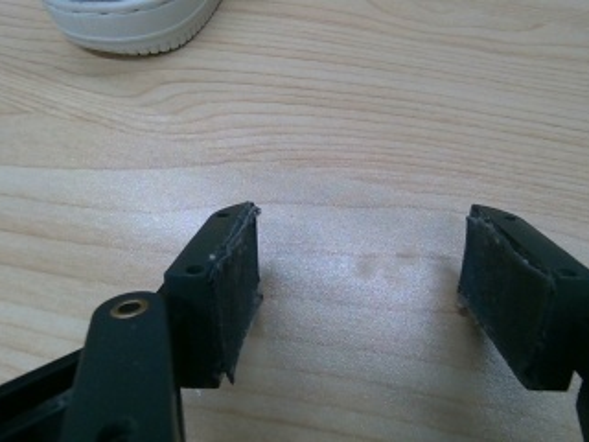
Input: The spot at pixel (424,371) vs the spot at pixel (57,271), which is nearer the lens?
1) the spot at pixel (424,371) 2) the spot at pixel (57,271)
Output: 1
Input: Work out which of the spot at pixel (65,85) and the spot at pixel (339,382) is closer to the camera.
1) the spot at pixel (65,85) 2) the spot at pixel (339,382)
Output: 2
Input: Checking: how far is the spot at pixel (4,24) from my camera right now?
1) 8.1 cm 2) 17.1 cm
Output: 2
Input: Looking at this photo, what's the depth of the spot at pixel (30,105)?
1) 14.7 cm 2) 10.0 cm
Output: 1
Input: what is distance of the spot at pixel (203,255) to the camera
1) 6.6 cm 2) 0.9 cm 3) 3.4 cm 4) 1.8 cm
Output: 1
